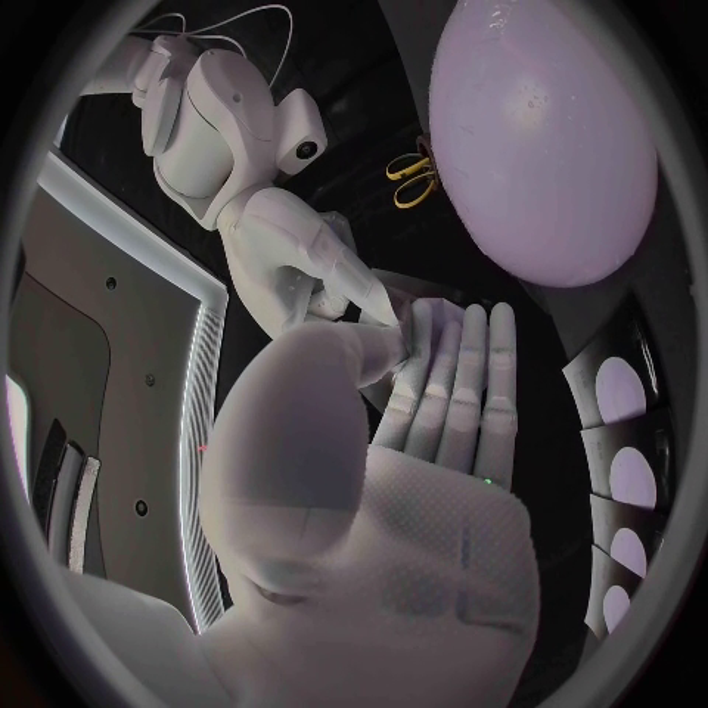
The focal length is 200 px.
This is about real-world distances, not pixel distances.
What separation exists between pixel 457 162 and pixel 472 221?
0.033m

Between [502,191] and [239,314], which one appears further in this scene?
[239,314]

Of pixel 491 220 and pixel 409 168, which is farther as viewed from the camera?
pixel 409 168

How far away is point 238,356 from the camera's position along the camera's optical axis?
109.9 cm

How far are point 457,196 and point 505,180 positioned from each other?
39mm

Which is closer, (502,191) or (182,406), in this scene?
(502,191)

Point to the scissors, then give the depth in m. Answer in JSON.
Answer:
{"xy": [413, 176], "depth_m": 0.312}

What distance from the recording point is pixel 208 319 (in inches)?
47.12

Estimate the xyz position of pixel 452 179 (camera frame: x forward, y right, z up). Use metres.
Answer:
(0.099, 0.061, 0.089)

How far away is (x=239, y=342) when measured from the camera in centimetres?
111.6

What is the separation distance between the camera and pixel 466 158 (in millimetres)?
78

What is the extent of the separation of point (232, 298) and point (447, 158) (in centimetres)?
154.8

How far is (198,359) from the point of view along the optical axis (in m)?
1.105

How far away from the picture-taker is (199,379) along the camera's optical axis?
1.092 metres

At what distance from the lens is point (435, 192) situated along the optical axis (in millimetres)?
298

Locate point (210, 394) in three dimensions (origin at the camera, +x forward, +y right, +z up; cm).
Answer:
(113.3, -99.6, -21.7)

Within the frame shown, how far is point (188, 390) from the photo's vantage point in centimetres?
100.9
